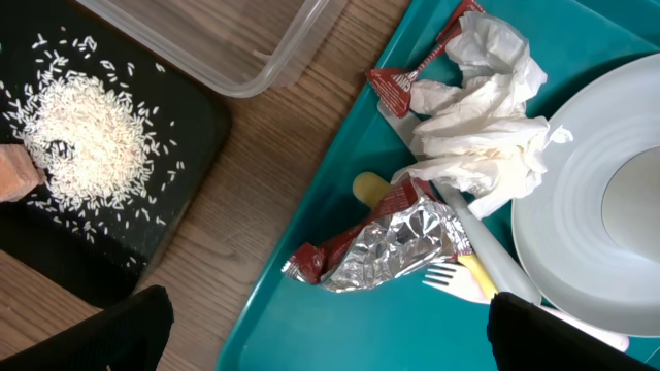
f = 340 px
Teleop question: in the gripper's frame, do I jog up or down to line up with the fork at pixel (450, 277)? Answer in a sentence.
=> In the gripper's own frame, pointing straight at the fork at pixel (450, 277) requires the gripper to move down.
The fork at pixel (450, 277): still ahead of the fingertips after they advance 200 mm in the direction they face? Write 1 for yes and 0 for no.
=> 0
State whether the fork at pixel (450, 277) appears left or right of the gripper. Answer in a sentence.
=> In this image, the fork at pixel (450, 277) sits on the gripper's right.
